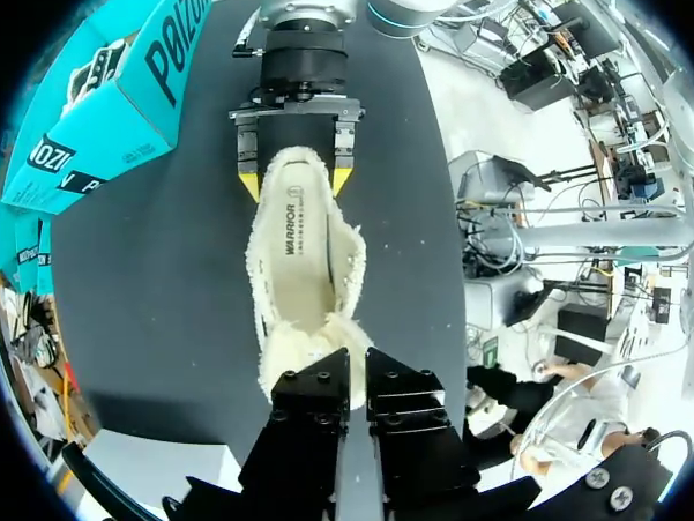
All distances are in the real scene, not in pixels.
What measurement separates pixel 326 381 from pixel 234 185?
24.3 cm

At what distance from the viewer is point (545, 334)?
1428 mm

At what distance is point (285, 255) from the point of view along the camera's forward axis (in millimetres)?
244

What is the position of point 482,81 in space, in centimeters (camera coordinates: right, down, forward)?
(102.5, -140.0, 128.8)

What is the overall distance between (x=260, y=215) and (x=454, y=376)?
13.96 inches

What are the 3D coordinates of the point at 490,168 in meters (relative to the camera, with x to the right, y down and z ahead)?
(0.601, -0.396, 0.851)

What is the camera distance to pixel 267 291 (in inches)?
7.11

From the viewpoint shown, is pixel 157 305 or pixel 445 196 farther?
pixel 445 196

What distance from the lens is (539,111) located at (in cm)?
149.3

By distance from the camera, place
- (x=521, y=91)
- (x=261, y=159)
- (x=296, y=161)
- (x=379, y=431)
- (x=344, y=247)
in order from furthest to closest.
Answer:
(x=521, y=91) > (x=261, y=159) > (x=296, y=161) > (x=344, y=247) > (x=379, y=431)

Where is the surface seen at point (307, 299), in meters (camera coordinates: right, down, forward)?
(-0.040, 0.040, 0.246)

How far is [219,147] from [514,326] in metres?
1.733

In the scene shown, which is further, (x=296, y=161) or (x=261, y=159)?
(x=261, y=159)

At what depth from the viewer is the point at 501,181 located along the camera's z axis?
86.5 cm

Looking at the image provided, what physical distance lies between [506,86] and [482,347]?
2003 mm

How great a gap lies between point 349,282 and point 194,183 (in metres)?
0.216

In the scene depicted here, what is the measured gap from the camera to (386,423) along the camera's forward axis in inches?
2.56

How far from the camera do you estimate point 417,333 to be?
0.308 metres

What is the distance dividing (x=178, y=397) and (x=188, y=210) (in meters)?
0.239

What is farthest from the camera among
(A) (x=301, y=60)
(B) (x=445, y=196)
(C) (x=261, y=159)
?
(B) (x=445, y=196)

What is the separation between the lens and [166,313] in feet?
0.745

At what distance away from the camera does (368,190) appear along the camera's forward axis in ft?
0.949

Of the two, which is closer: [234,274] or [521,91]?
[234,274]
